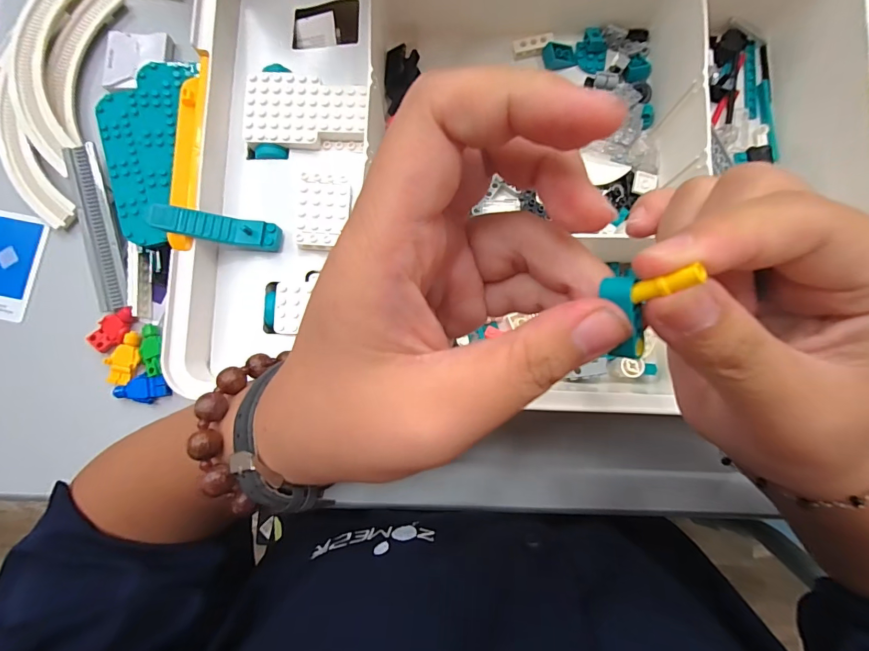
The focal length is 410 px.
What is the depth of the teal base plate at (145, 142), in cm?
30.7
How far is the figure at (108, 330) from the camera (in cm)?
30.8
